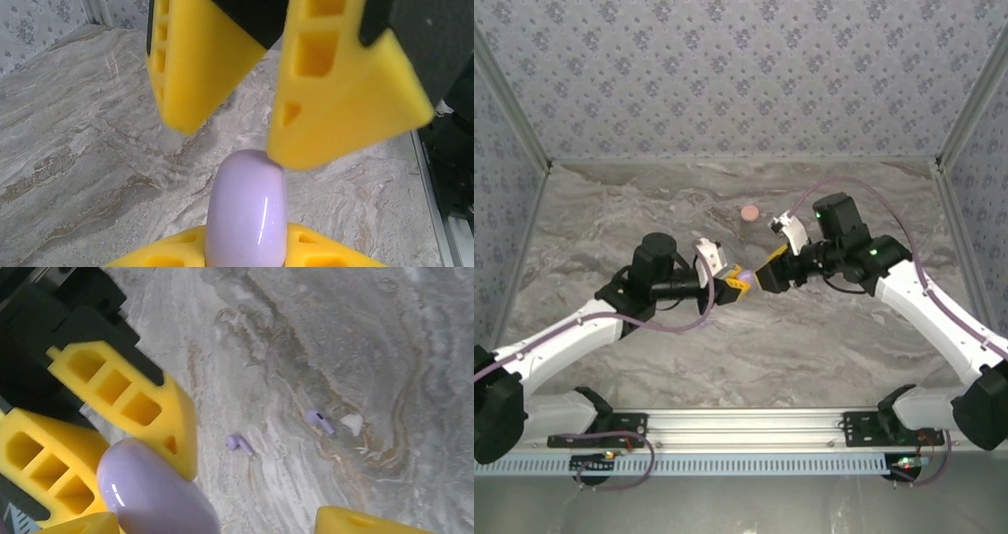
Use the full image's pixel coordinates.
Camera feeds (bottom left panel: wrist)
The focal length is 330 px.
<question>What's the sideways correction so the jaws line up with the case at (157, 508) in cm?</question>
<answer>left by 1.7 centimeters</answer>
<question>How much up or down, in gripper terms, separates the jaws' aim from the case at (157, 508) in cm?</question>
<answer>up by 0.3 centimeters</answer>
